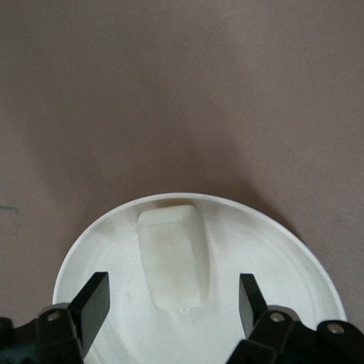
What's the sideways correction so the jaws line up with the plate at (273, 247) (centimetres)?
right by 6 centimetres
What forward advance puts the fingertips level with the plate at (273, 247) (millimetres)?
25 millimetres
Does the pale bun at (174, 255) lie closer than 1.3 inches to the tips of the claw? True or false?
true
